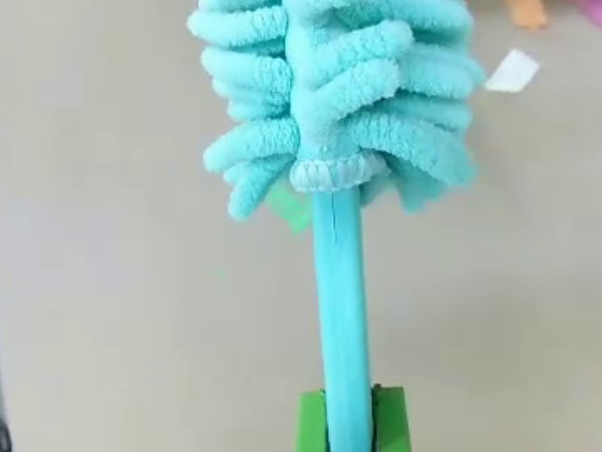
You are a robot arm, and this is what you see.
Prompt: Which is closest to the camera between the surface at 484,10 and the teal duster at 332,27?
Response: the teal duster at 332,27

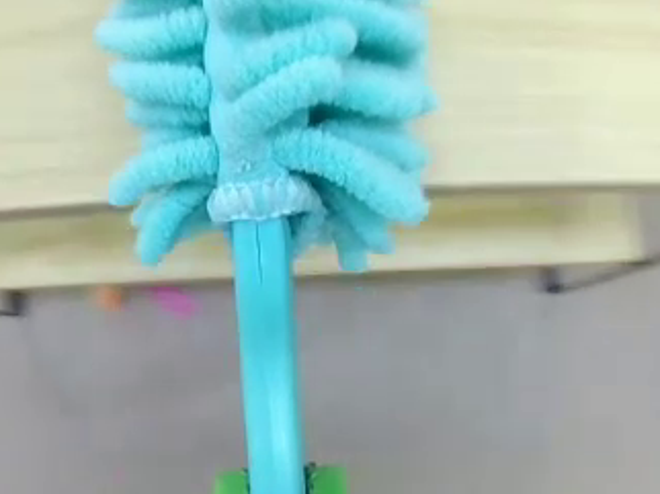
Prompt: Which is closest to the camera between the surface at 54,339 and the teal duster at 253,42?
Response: the teal duster at 253,42

